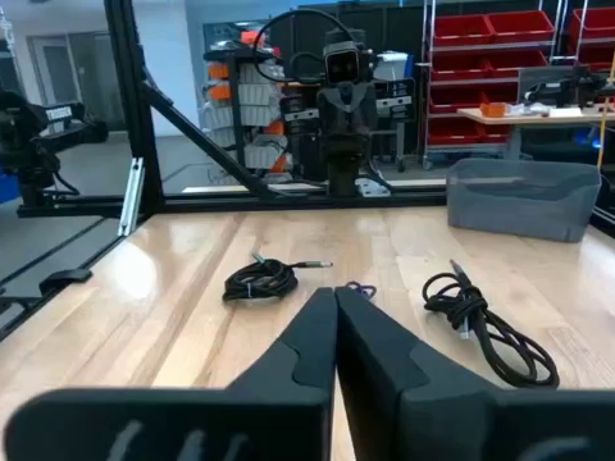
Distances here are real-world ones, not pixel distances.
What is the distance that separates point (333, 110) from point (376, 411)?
0.507 m

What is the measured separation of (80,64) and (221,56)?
307.8 centimetres

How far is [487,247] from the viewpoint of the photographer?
55.3 cm

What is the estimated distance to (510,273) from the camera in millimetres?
483

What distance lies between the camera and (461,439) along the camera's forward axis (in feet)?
0.134

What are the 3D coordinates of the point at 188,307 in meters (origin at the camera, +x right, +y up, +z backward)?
(-0.127, -0.083, -0.439)

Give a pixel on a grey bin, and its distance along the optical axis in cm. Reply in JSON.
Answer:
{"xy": [520, 194], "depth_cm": 60.1}

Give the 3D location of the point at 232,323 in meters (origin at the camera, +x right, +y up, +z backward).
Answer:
(-0.075, -0.093, -0.410)

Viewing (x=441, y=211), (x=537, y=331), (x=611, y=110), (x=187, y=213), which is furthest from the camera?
(x=611, y=110)

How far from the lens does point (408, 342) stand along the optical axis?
0.073m

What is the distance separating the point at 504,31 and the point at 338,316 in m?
4.334

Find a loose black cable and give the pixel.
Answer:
[482,314]

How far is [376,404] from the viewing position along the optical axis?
6.8cm

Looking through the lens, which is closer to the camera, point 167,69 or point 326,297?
point 326,297

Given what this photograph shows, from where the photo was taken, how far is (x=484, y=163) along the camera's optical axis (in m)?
0.614

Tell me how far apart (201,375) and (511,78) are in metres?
4.059

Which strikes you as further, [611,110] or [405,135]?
[405,135]

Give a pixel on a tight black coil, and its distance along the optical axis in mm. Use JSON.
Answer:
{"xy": [262, 278], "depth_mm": 457}

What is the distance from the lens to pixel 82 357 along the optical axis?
365 millimetres

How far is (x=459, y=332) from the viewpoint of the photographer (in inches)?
14.30
